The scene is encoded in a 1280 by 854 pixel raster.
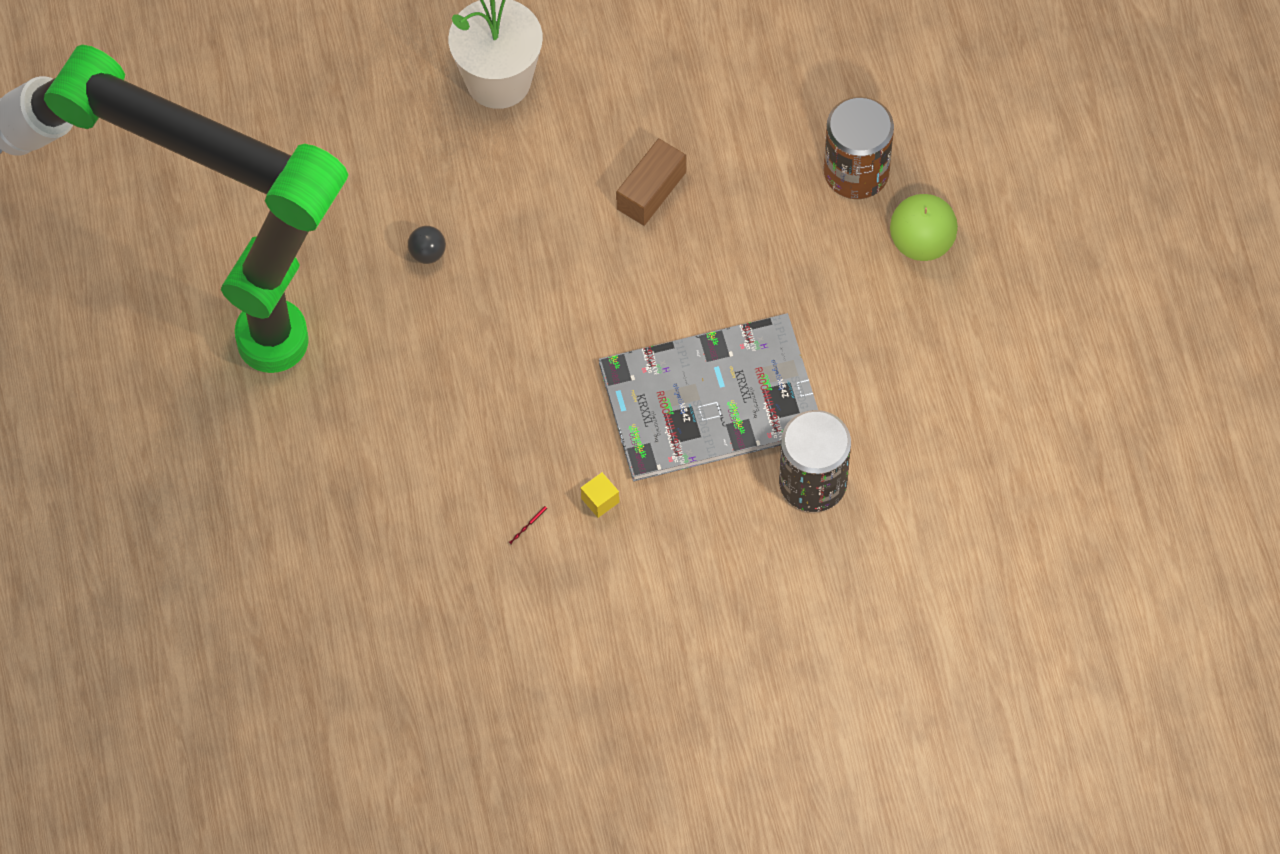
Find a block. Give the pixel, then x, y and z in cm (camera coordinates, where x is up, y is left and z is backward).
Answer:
(651, 182), at (27.1, -1.3, -464.5)

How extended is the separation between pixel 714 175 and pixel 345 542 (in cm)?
60.1

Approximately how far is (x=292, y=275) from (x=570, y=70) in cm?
47.5

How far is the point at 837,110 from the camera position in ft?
15.11

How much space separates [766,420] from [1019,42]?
1.849 ft

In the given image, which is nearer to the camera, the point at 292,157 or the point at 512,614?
the point at 292,157

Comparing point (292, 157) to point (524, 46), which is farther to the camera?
point (524, 46)

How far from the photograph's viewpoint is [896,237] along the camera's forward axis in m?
4.61

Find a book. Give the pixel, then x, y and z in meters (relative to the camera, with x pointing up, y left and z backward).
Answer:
[707,395], at (0.034, -0.074, -4.568)

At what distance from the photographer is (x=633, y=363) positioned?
180.50 inches

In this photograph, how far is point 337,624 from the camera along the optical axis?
447.1 centimetres

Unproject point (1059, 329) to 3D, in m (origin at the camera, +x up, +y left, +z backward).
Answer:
(0.107, -0.462, -4.613)

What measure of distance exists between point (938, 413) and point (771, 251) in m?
0.27

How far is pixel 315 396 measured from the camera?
4585 millimetres

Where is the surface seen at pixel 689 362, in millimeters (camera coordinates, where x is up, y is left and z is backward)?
(71, -54, -4585)

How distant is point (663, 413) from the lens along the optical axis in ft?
14.96

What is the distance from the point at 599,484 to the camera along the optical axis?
4505 mm

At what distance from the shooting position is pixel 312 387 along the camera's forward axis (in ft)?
15.06
